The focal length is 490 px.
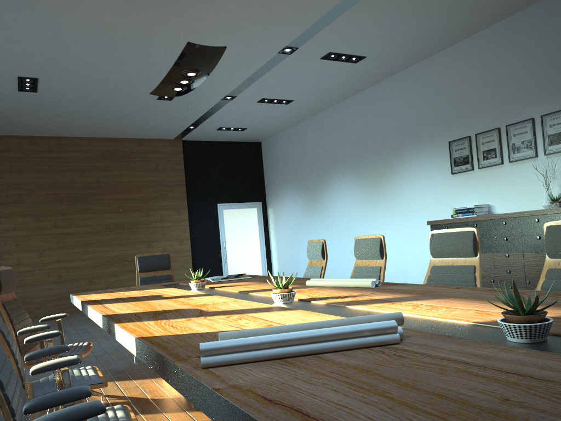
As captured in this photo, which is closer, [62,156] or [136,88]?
[136,88]

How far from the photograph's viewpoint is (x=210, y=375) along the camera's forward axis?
1303 millimetres

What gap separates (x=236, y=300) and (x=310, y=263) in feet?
6.77

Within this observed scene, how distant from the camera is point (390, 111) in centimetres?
816

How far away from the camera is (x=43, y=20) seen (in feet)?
17.1

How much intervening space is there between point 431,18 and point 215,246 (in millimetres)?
7366

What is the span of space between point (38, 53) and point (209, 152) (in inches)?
234

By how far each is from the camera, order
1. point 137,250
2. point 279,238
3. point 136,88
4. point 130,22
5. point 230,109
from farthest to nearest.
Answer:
1. point 279,238
2. point 137,250
3. point 230,109
4. point 136,88
5. point 130,22

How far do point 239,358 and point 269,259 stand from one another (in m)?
11.1

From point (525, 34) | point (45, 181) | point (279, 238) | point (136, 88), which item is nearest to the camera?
point (525, 34)

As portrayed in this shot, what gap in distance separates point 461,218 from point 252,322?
465cm

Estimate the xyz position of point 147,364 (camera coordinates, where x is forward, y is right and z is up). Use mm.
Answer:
(1819, -500, -494)

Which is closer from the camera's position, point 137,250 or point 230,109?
point 230,109

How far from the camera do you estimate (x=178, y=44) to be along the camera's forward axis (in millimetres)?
6109

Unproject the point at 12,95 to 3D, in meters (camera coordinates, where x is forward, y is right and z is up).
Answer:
(7.47, -4.12, 2.11)

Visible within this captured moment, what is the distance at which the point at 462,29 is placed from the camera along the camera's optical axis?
21.1ft

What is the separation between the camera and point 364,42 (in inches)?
259

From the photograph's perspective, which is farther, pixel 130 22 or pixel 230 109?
pixel 230 109

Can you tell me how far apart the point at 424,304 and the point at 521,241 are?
3.77 meters

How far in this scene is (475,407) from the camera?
916 mm

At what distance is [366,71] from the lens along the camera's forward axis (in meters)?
7.76

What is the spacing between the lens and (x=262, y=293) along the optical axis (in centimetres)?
327

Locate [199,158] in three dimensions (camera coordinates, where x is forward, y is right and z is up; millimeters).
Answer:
(11720, -1951, 1792)
